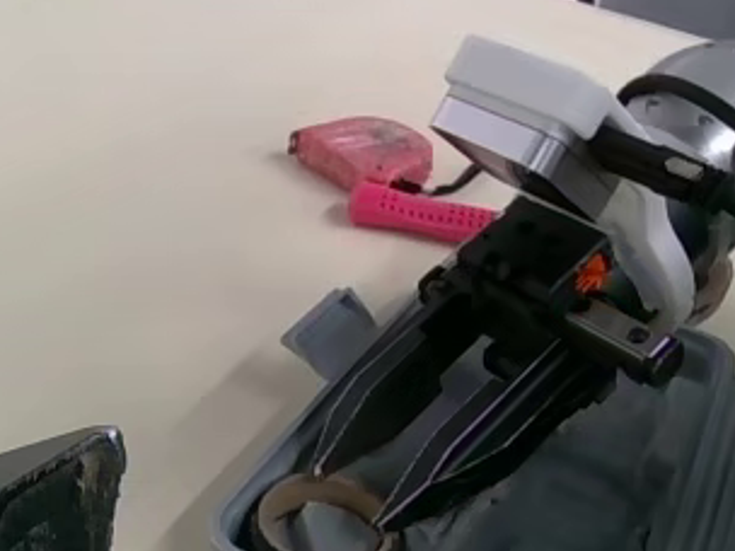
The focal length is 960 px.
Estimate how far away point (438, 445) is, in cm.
26.8
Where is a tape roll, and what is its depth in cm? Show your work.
Pixel: (293, 491)
Edge pixels: (252, 521), (401, 540)
Size in pixels = sqrt((401 - 252)^2 + (540 - 521)^2) = 150 px
True size: about 4.1 cm
Depth = focal length * true size / size in pixels = 960 * 4.1 / 150 = 26.2 cm
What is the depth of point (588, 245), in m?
0.268
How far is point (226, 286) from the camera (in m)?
0.377
